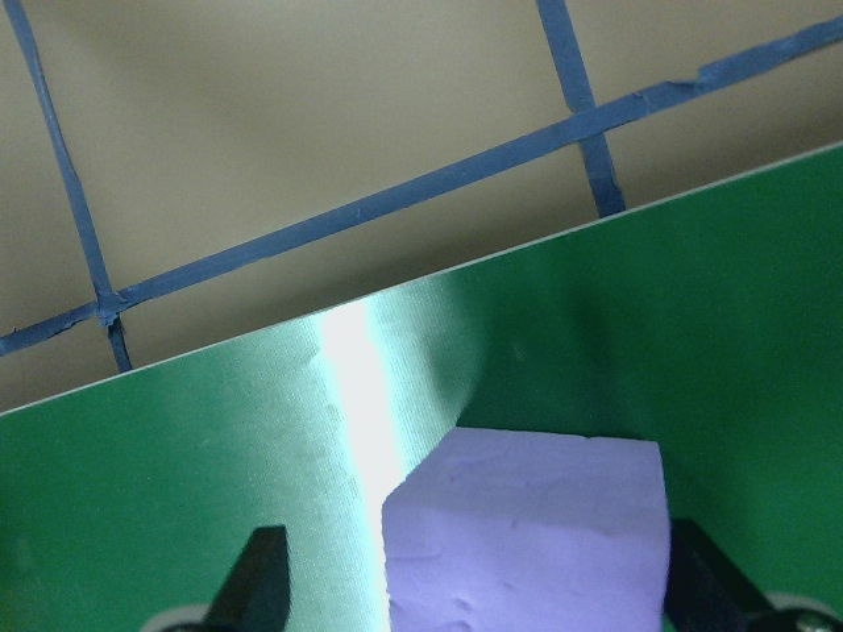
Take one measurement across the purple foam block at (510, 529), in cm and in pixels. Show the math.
Physical span ~ 6.2 cm
Edges: (383, 529), (668, 529)
Span in the image = 668 - 383 = 285 px
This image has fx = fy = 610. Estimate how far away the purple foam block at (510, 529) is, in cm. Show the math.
Depth = focal length * physical span / span in the image = 610 * 6.2 / 285 = 13.3 cm
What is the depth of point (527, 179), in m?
0.243
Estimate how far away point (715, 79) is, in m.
0.220
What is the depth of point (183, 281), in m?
0.294
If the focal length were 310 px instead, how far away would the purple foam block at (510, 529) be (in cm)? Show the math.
Depth = focal length * physical span / span in the image = 310 * 6.2 / 285 = 6.7 cm
